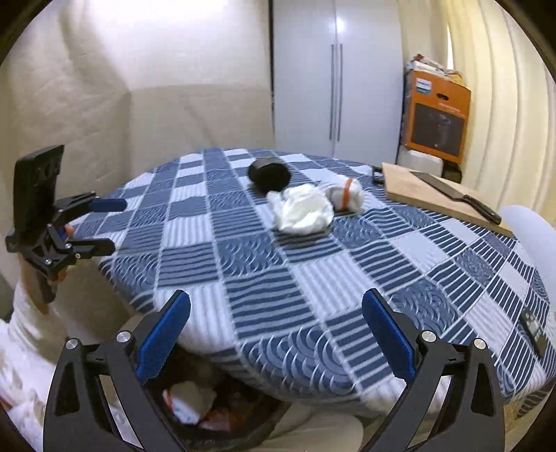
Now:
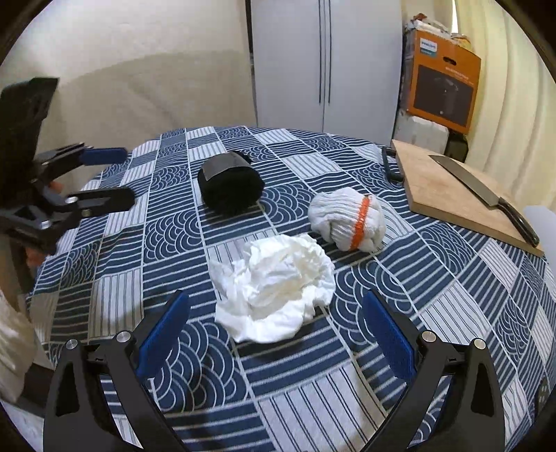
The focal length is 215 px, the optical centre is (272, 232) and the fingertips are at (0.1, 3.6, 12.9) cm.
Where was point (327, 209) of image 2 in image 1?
[328, 183]
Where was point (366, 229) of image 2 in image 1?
[350, 192]
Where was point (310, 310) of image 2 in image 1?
[319, 219]
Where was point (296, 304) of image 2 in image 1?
[312, 214]
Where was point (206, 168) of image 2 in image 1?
[256, 164]
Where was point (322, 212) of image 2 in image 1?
[325, 185]
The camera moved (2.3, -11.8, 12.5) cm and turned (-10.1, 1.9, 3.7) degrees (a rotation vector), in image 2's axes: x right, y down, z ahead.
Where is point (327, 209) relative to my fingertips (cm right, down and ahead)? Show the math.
Same point in image 1: (328, 183)
Lens distortion: small
With the camera's turn undone = (328, 183) rotated by (10.1, -1.9, -3.7) degrees = (319, 138)
Disparity in y = 138 − 209 = -71 px
Pixels from centre = 138 − 232 = -94 px
Depth = (focal length × move down − pixels from centre × move ahead) ÷ disparity = (215 × (-11.8) − (-94) × 12.5) ÷ (-71) = (-2537 − (-1175)) ÷ (-71) = -1362 ÷ (-71) = 19.2 cm
Right of the camera = (x − centre x) × depth ÷ focal length = (327 − 272) × 19.2 ÷ 215 = 4.9 cm
Down from the camera = (y − centre y) × depth ÷ focal length = (209 − 232) × 19.2 ÷ 215 = -2.1 cm
From the fingertips = (right, down, depth) − fingertips = (4.9, -2.1, 19.2) − (0.1, 3.6, 12.9) = (4.8, -5.7, 6.3) cm
Between the fingers? no
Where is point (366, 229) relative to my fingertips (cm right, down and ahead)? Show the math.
Same point in image 1: (350, 192)
Lens distortion: too large to triangulate
Depth by eye ≈ 16.7 cm
Right of the camera ≈ 7.8 cm
Down from the camera ≈ -0.2 cm
From the fingertips = (right, down, depth) − fingertips = (7.8, -0.2, 16.7) − (0.1, 3.6, 12.9) = (7.7, -3.8, 3.8) cm
Between the fingers? no
